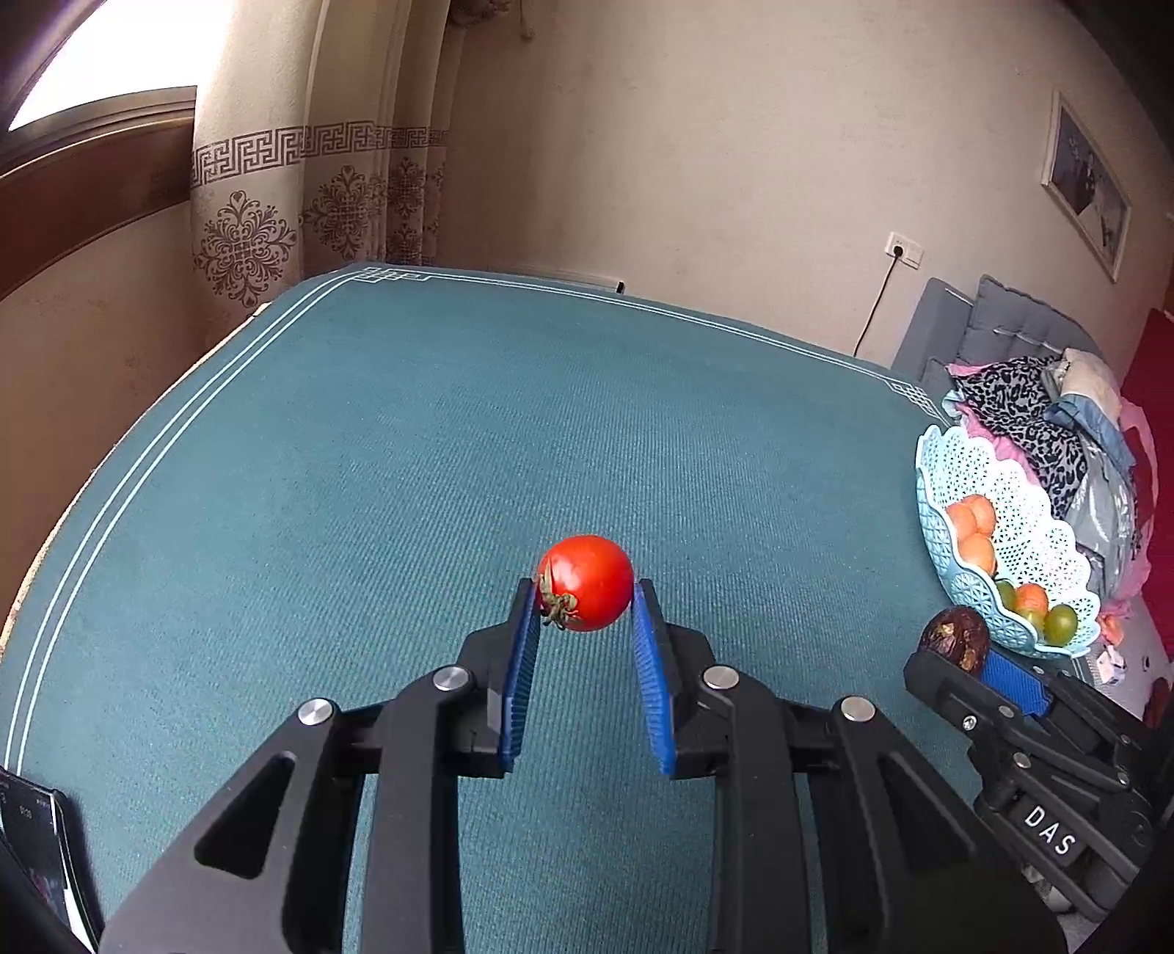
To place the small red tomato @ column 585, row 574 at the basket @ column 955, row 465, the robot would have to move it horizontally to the right in the image.
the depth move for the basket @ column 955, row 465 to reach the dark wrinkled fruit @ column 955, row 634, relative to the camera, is closer
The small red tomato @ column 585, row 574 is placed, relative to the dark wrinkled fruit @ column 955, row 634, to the left in this shot.
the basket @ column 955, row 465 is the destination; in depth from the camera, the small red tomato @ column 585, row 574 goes farther
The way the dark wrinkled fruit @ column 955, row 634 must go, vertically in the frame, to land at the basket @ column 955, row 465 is up.
